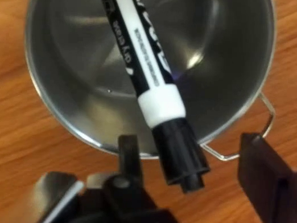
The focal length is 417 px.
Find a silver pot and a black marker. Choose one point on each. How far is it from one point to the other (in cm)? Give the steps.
Silver pot: pixel (242, 9), depth ≈ 18.2 cm
Black marker: pixel (135, 29), depth ≈ 17.0 cm
Gap in the image plane ≈ 4.8 cm
Depth gap = 18.2 − 17.0 = 1.2 cm
Straight-line distance = √(gap in the image plane² + depth gap²) = √(4.8² + 1.2²) = 4.9 cm
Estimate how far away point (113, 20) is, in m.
0.177
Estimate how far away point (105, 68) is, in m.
0.226
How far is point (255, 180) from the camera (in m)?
0.144
